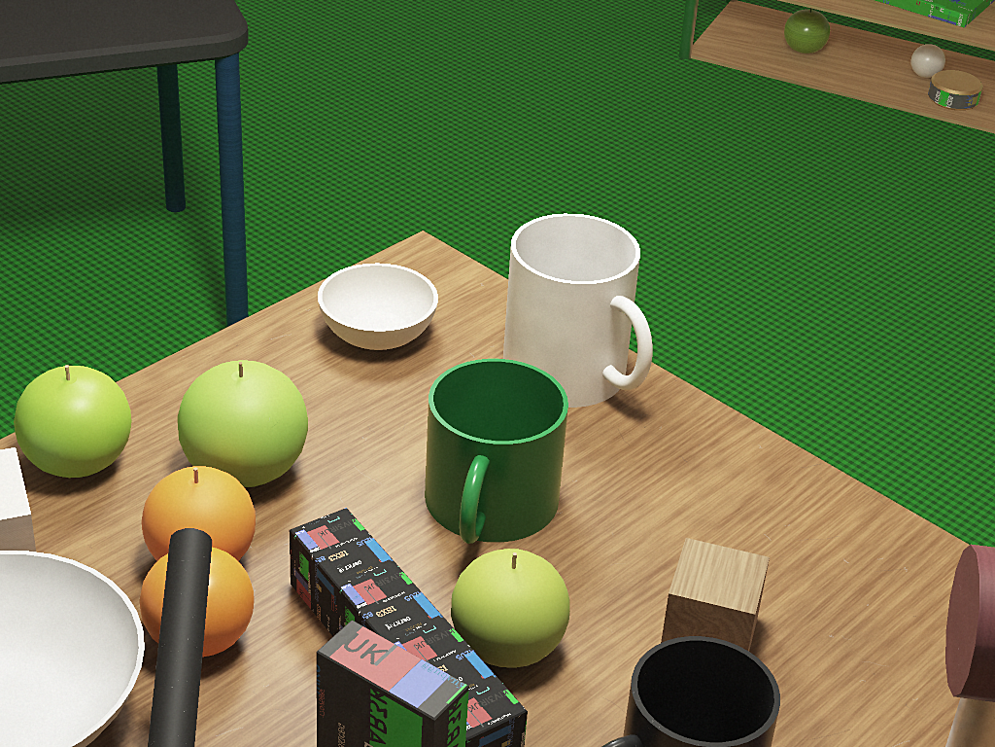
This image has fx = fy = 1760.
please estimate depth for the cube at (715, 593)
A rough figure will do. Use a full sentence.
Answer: The camera sees the cube at (715, 593) at a depth of 1.0 metres.
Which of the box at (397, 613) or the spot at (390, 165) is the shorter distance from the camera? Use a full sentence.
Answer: From the camera's viewpoint, the closer of the box at (397, 613) and the spot at (390, 165) is the box at (397, 613).
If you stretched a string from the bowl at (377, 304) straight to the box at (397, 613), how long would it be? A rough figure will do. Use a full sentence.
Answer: As the crow flies, the bowl at (377, 304) to the box at (397, 613) is 0.4 metres.
